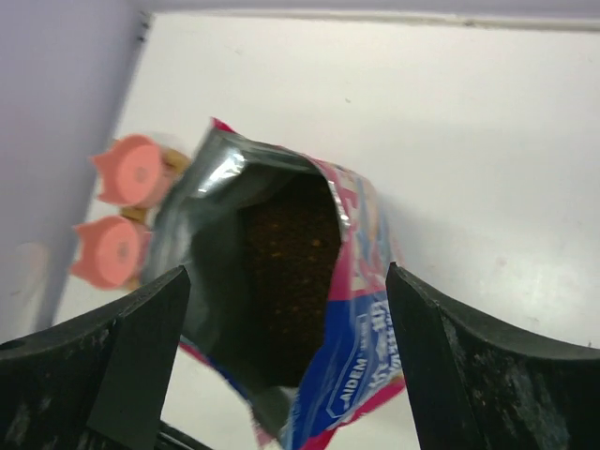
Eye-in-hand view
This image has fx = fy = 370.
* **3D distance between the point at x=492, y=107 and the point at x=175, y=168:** 50.1 cm
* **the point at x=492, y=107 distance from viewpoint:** 49.6 cm
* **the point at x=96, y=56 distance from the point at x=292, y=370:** 69.0 cm
